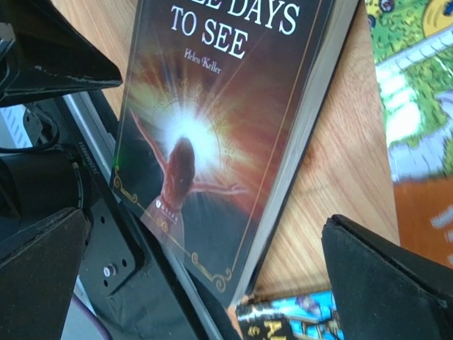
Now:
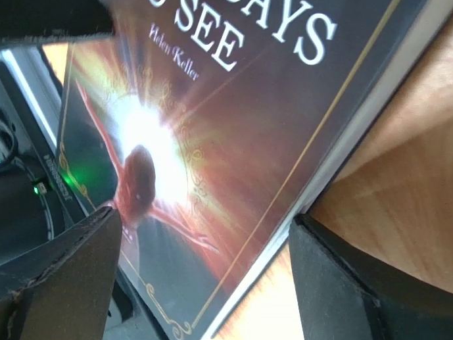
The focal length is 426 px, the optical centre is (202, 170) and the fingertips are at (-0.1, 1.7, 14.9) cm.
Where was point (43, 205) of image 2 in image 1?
[77, 177]
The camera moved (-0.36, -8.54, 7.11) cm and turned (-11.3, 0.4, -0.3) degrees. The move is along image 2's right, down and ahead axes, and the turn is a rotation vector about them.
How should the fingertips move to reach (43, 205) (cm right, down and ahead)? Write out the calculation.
Same point in image 1: (77, 177)
Lens distortion: small
Corrected for the turn = (77, 177) rotated by (11.3, -0.4, 0.3) degrees = (72, 91)
Shift in y = 91 − 205 = -114 px
Pixels from centre = 91 − 170 = -79 px
Depth = (focal length × move down − pixels from centre × move ahead) / shift = (426 × (-8.54) − (-79) × 7.11) / (-114) = (-3638.04 − (-561.69)) / (-114) = -3076.35 / (-114) = 27.0 cm
Right of the camera = (x − centre x) × depth / focal length = (43 − 202) × 27.0 / 426 = -10.1 cm
Down from the camera = (y − centre y) × depth / focal length = (205 − 170) × 27.0 / 426 = 2.2 cm
Offset = (right, down, depth) − fingertips = (-10.1, 2.2, 27.0) − (-0.1, 1.7, 14.9) = (-10.0, 0.5, 12.1) cm
Between the fingers? no
